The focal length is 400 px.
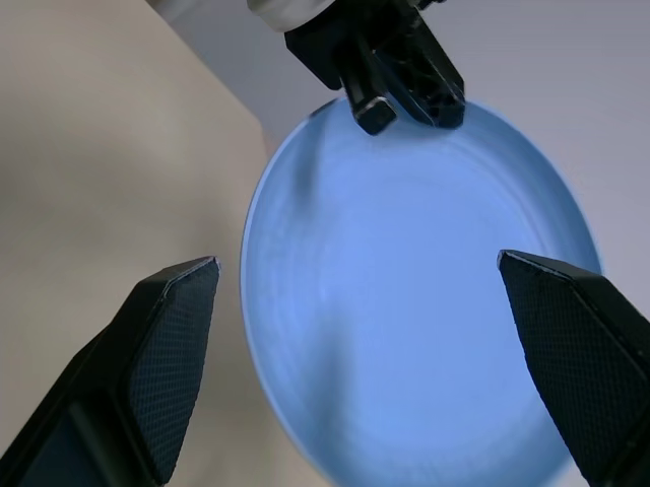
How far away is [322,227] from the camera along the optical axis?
17.9cm

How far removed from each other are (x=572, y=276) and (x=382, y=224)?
0.116 meters

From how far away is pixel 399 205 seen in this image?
0.639ft

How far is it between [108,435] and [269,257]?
10.3 cm

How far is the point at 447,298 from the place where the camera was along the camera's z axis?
0.597ft

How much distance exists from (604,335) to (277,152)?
0.414 ft

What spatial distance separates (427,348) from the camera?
17.2 centimetres

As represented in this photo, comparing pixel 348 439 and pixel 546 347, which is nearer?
pixel 546 347

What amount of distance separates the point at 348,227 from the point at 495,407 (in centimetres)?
9.9

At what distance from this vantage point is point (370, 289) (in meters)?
0.176

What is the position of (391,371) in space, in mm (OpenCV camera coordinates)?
(29, 54, 167)

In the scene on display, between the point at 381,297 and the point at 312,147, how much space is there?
0.236 ft

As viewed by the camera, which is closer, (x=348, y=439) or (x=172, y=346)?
(x=172, y=346)

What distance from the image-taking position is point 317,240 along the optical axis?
0.176m

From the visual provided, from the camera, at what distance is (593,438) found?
69mm

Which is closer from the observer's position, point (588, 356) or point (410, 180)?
point (588, 356)

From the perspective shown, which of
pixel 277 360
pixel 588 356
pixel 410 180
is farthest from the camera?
pixel 410 180

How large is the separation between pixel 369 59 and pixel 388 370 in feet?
0.412

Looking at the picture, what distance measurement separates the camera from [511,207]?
0.209 metres

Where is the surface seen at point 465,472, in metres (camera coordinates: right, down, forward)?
(0.058, 0.091, 0.158)

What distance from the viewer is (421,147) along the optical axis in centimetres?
20.1

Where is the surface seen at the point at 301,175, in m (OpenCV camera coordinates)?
(-0.008, -0.029, 0.171)

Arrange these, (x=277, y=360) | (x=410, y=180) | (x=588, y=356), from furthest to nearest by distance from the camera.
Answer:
(x=410, y=180) → (x=277, y=360) → (x=588, y=356)
